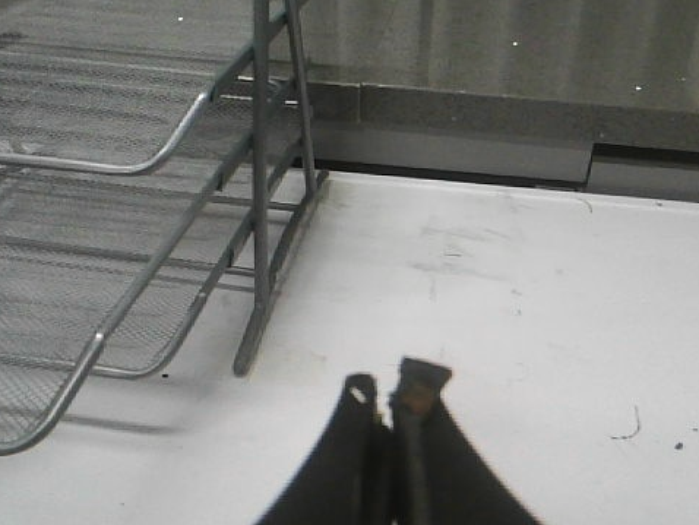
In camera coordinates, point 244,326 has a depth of 52.0 centimeters.
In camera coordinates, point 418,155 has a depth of 70.1 centimeters.
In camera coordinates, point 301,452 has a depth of 42.8 centimeters.
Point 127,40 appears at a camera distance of 55.7 centimeters.
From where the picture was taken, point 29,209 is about 62.7 centimeters away.
